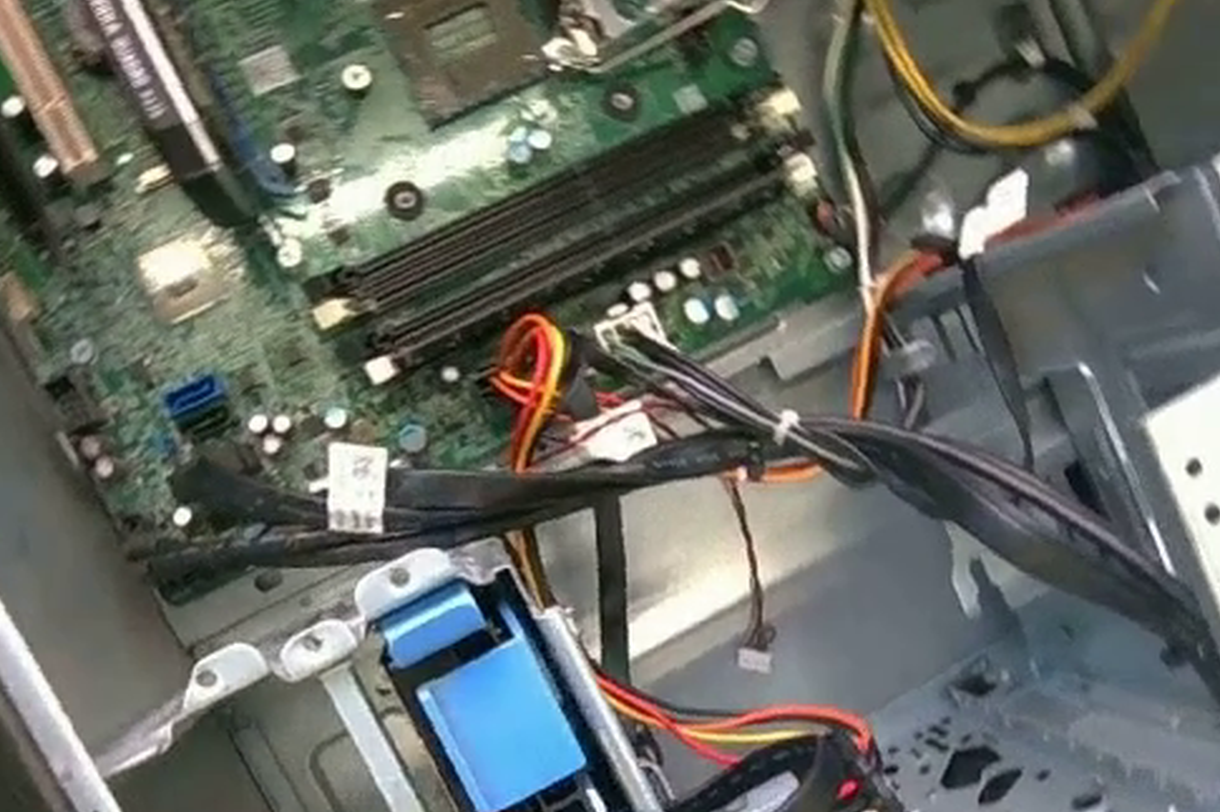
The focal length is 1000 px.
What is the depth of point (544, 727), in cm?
17.6
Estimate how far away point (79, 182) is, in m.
0.282
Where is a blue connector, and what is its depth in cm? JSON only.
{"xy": [491, 710], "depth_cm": 17.3}
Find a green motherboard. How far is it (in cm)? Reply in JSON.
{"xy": [275, 257], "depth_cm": 29.7}
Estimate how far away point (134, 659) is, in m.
0.261
